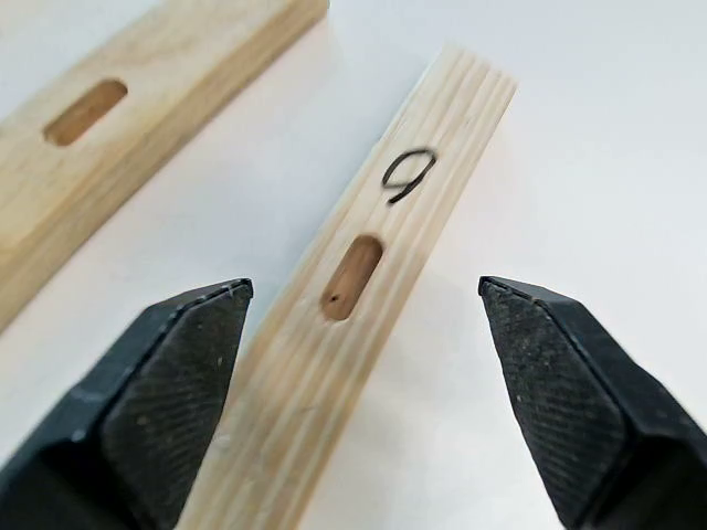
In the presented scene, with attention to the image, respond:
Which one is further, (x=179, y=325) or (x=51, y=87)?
(x=51, y=87)

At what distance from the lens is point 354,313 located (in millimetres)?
111

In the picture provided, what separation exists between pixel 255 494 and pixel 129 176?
0.384ft

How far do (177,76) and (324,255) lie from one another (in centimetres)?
9.1

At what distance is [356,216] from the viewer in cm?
12.1

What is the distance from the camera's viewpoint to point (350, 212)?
0.398 feet

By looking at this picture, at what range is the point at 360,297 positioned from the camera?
11.3cm

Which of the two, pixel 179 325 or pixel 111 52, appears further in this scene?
pixel 111 52

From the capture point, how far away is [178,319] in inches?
2.59

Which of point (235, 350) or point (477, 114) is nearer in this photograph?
point (235, 350)

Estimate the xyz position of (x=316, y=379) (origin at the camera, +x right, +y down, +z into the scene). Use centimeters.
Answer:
(-1.3, 3.2, 10.3)

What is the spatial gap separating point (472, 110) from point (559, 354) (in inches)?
4.57

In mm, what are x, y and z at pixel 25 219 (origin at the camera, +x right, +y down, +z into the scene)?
(-107, -18, 106)

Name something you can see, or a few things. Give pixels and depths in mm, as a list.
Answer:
- marked leg (443, 122): 139 mm

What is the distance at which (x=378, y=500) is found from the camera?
108mm

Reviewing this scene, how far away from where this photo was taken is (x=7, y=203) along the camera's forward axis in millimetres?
106

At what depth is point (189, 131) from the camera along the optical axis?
136 mm
